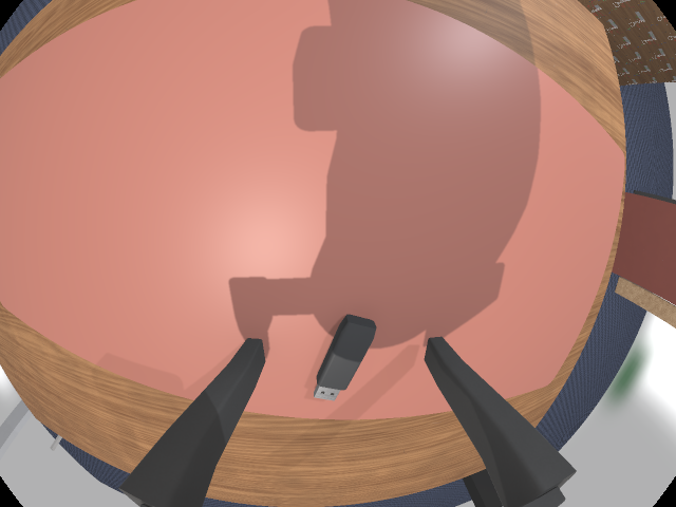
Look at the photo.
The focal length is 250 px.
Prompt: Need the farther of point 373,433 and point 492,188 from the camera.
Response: Point 373,433

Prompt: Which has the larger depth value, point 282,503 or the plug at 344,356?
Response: Point 282,503

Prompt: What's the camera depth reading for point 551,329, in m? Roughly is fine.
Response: 0.14 meters

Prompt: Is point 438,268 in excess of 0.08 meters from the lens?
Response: Yes

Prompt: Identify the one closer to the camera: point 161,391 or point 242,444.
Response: Point 161,391

